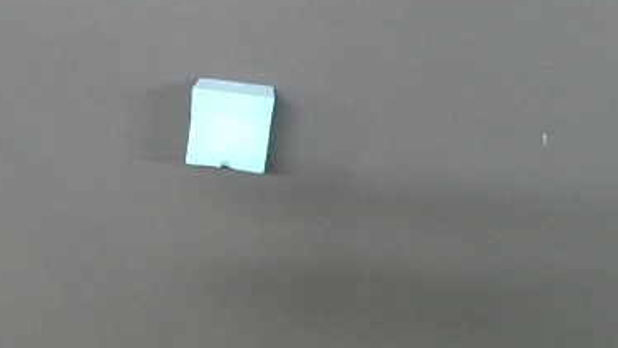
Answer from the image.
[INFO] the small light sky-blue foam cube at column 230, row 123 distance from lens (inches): 19.5
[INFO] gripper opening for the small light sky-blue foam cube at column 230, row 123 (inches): 2.4
